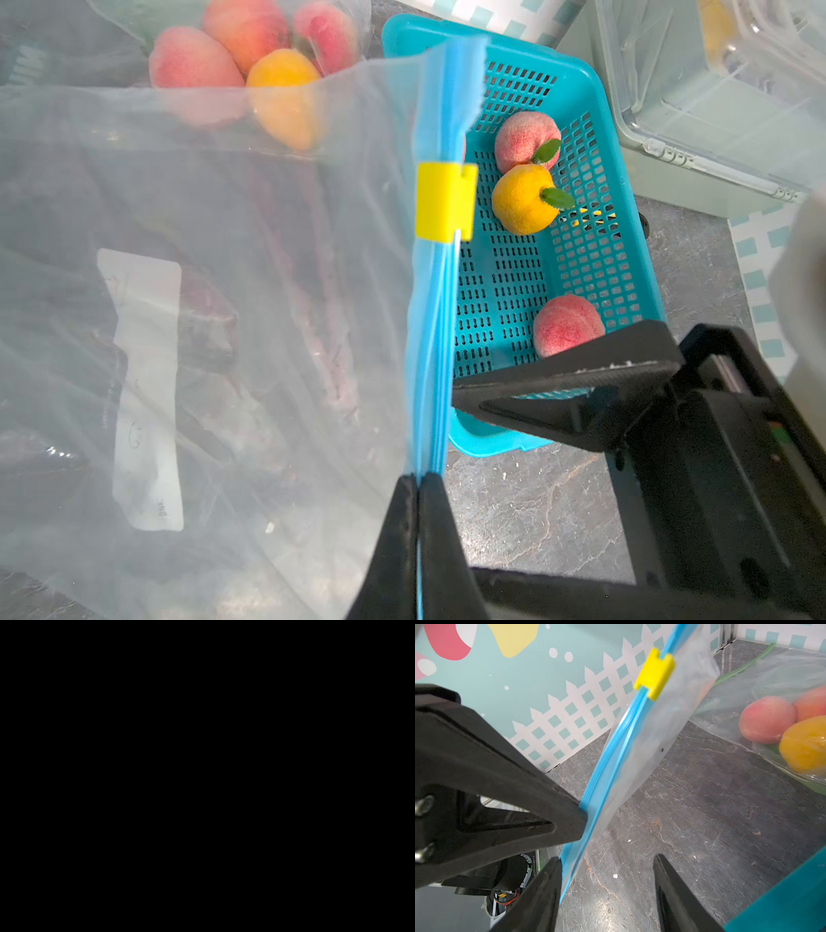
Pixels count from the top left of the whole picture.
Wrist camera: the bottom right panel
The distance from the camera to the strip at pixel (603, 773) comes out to 8.4 cm.
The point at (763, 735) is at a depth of 29.7 cm.
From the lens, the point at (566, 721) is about 51.4 cm away.
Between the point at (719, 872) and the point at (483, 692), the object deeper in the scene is the point at (483, 692).
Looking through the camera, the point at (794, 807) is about 26.4 cm away.
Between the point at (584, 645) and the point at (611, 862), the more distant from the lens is the point at (584, 645).
